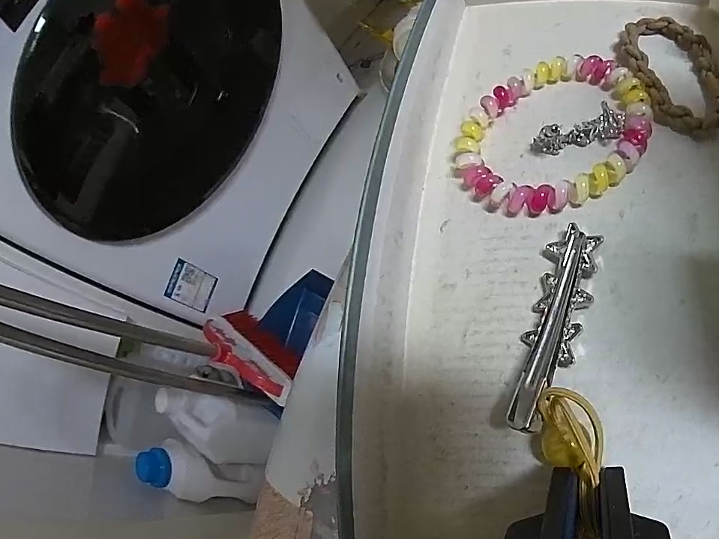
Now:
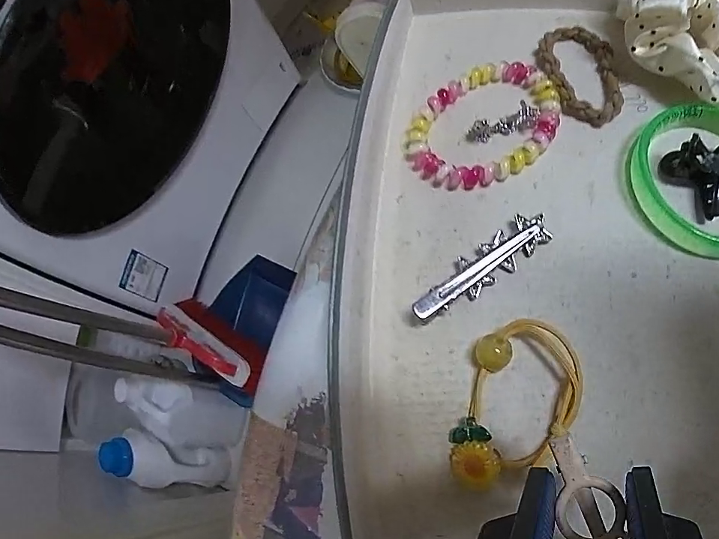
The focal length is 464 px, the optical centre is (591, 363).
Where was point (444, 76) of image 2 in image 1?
[503, 73]
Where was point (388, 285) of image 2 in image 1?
[425, 342]
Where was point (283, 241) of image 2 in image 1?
[333, 259]
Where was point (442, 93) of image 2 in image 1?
[500, 92]
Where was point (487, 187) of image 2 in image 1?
[558, 214]
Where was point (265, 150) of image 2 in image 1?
[322, 163]
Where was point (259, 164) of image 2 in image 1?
[317, 177]
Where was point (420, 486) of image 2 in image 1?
out of view
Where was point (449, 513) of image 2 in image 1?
out of view
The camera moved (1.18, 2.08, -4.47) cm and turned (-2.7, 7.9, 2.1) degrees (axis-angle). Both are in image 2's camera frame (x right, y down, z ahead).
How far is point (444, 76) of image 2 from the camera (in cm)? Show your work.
Same point in image 1: (503, 73)
Lens distortion: too large to triangulate
Depth by eye ≈ 19.2 cm
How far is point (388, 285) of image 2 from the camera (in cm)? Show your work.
Same point in image 1: (425, 342)
Lens distortion: too large to triangulate
Depth by eye ≈ 17.5 cm
